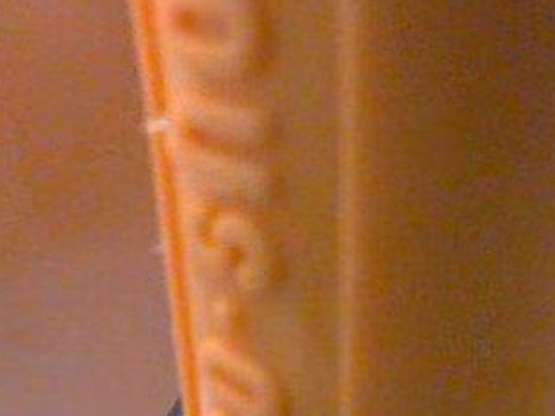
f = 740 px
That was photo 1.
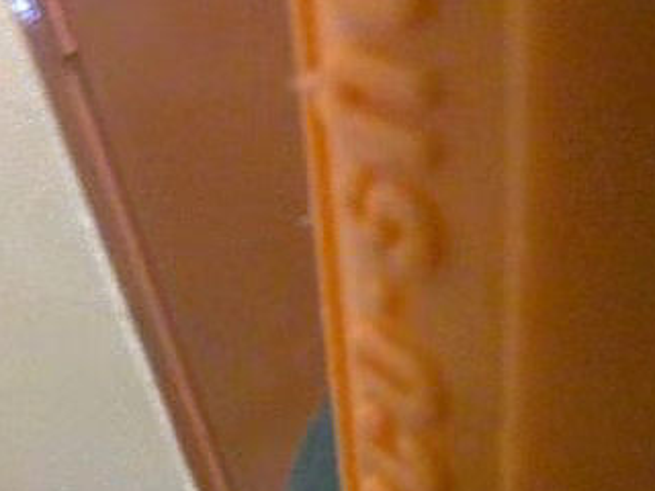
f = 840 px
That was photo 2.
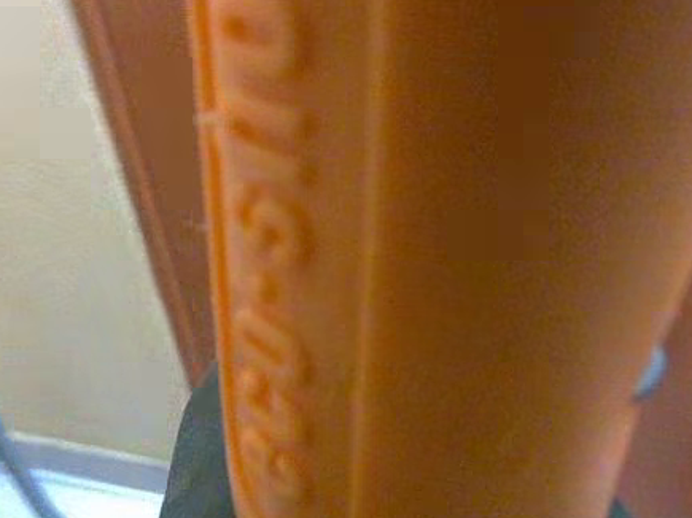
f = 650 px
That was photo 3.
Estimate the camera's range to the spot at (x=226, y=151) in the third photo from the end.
Roughly 0.054 m.
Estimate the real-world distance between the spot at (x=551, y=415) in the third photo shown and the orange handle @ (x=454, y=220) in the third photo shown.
My estimate is 0.020 m.
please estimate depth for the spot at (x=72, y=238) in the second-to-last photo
Roughly 0.786 m from the viewpoint.
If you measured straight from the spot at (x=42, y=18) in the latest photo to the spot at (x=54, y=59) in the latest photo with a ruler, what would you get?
Looks like 0.047 m.
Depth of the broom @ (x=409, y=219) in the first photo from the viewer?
I'd estimate 0.050 m.
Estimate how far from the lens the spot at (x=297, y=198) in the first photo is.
Estimated at 0.052 m.
